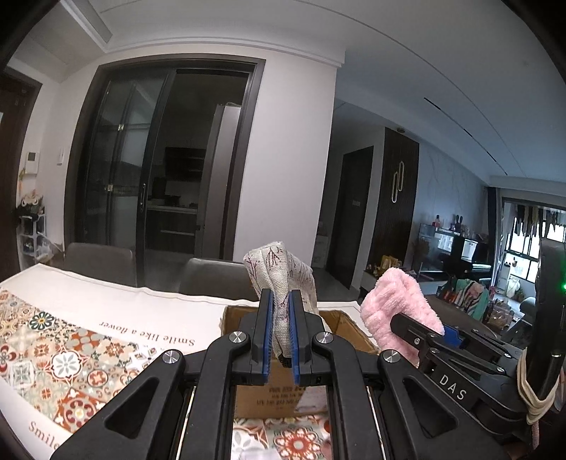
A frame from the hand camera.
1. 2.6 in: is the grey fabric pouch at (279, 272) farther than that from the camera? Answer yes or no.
Yes.
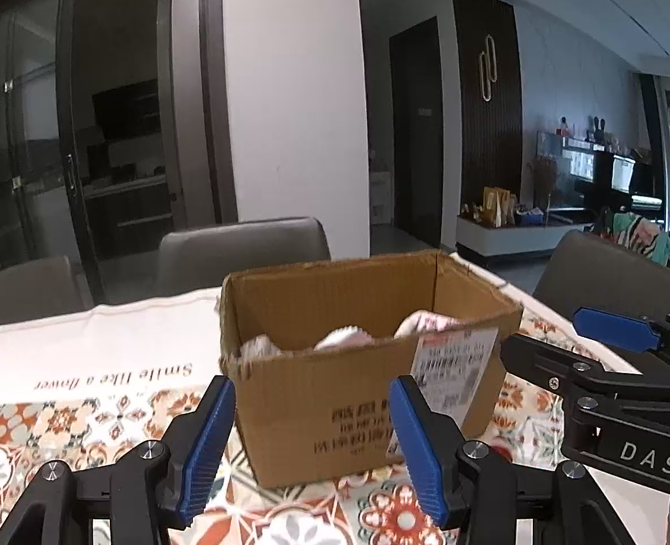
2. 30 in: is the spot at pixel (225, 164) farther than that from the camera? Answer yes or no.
Yes.
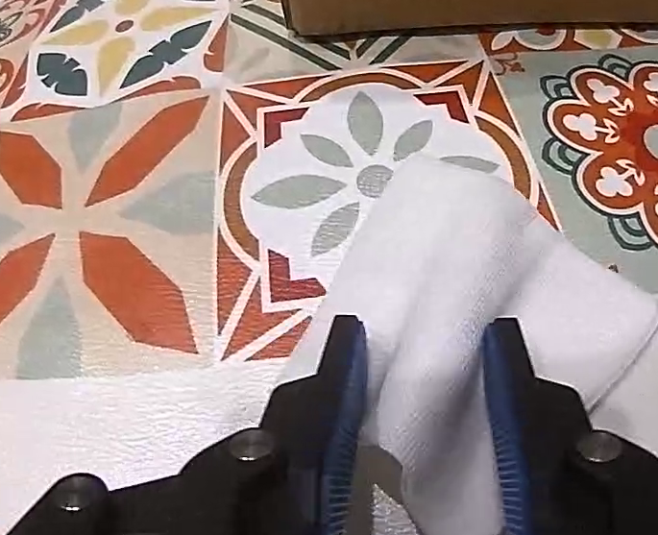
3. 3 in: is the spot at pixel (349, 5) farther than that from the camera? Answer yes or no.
Yes.
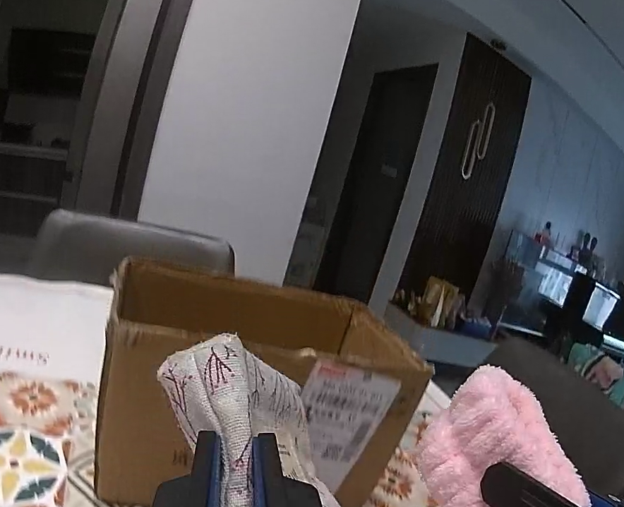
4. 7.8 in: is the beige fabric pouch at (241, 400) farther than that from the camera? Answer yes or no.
No.
